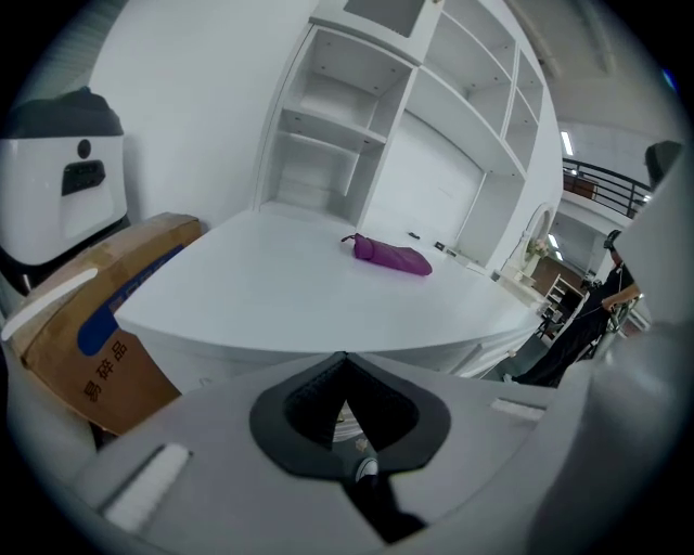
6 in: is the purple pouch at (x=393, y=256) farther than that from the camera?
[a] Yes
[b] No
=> [a] Yes
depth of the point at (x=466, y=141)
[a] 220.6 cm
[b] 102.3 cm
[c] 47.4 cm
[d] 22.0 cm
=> [c] 47.4 cm
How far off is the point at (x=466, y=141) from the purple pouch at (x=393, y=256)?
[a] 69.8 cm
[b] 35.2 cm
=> [a] 69.8 cm
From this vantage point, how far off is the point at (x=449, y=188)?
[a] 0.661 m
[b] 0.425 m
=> [a] 0.661 m
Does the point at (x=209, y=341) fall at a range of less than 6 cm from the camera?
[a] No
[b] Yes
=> [a] No
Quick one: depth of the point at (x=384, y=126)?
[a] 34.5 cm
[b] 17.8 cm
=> [a] 34.5 cm
